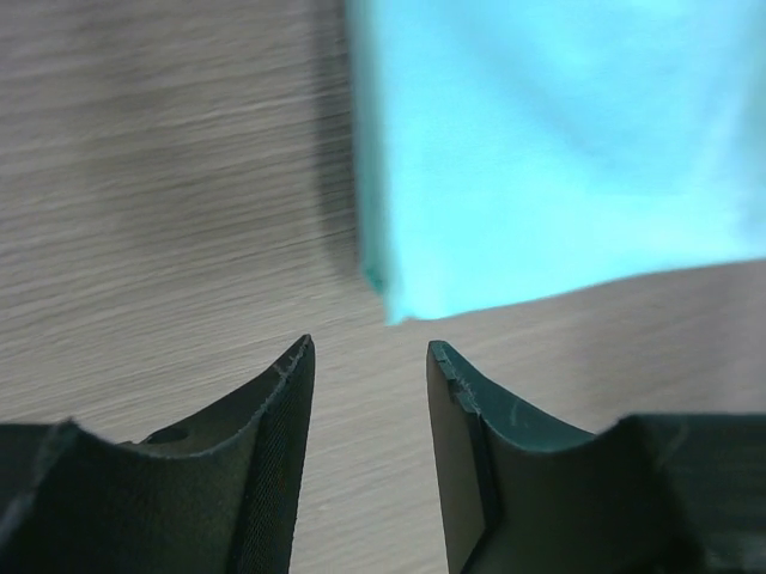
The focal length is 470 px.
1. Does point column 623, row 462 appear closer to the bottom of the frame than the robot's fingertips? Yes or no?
yes
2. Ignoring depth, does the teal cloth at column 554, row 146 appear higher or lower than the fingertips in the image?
higher
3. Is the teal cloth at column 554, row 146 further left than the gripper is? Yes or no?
no
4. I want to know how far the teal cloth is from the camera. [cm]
19.9 centimeters
